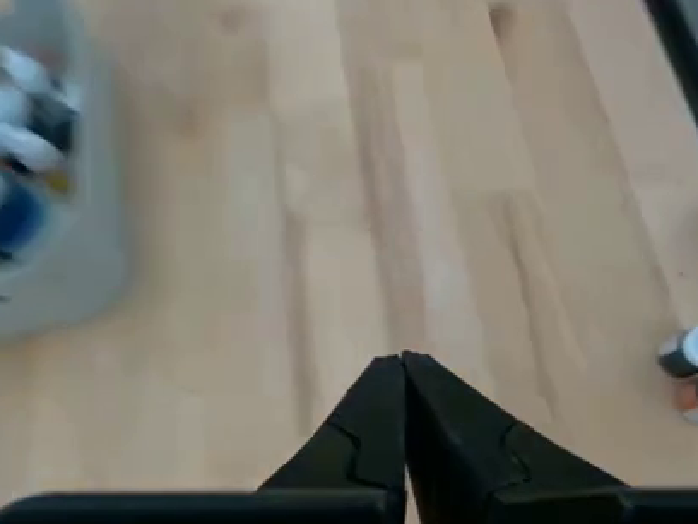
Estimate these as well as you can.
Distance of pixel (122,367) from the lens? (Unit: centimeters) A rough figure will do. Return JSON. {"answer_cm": 29}
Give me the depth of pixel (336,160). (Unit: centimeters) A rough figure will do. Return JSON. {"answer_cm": 33}
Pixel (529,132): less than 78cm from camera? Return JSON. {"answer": true}
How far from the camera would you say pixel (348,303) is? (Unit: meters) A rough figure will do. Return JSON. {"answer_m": 0.29}
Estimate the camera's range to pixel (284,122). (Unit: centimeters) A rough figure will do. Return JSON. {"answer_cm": 35}
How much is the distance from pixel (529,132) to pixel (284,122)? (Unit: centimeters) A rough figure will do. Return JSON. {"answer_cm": 15}
